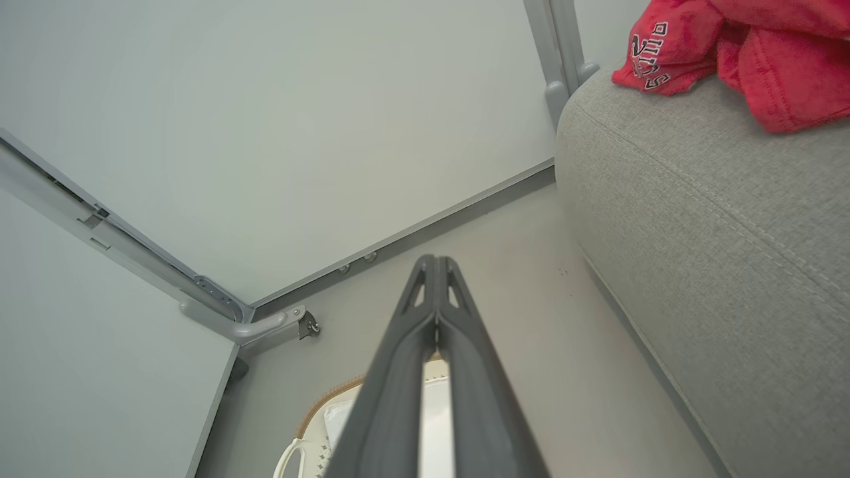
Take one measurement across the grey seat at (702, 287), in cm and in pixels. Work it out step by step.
Physical span ≈ 31.1 cm
Edges: (702, 81), (702, 430)
Span in the image = 430 - 81 = 349 px
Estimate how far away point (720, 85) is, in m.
0.247
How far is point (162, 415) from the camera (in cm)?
65.6
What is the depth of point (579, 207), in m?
0.408
